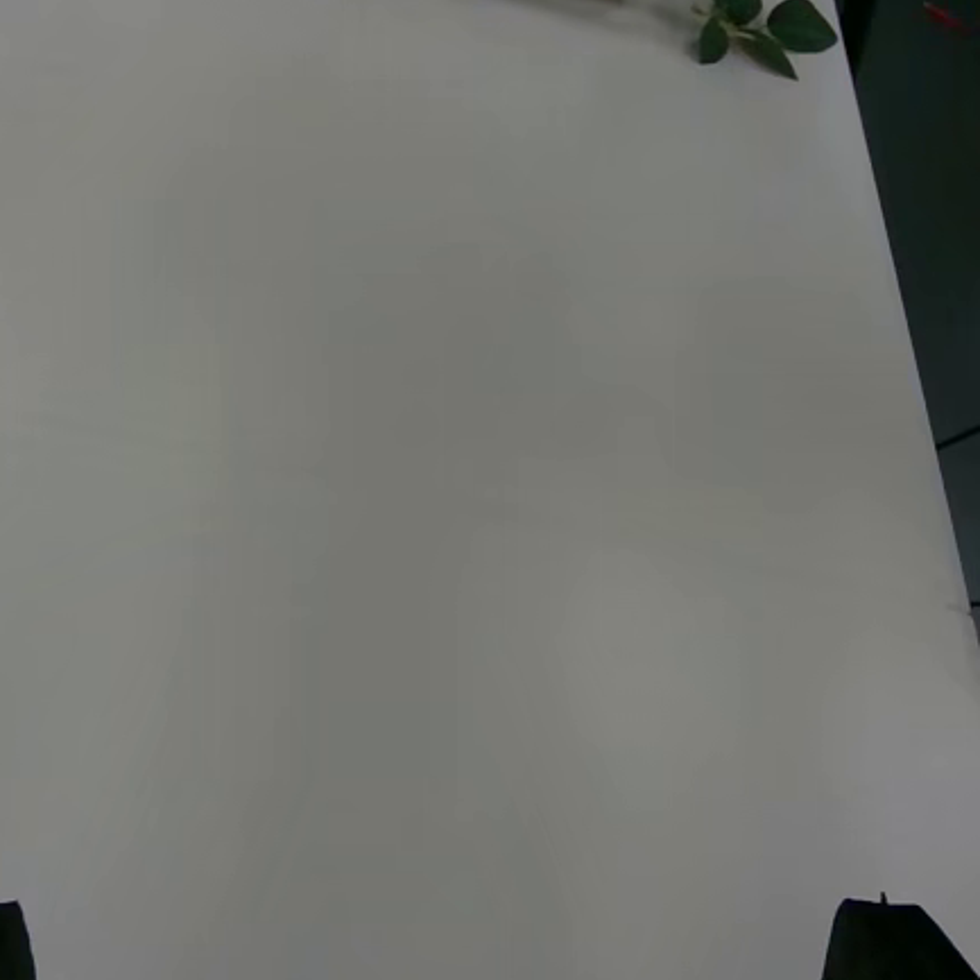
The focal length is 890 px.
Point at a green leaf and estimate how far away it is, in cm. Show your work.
Location: (797, 23)
Endpoints: (780, 4), (820, 51)
Size in pixels = √((820 - 780)² + (51 - 4)²) = 62 px
Actual size ≈ 4.9 cm
Distance from the camera = focal length × actual size / size in pixels = 890 × 4.9 / 62 = 70.3 cm
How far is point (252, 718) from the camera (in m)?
0.355
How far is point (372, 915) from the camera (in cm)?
32.9
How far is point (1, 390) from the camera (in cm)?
40.5
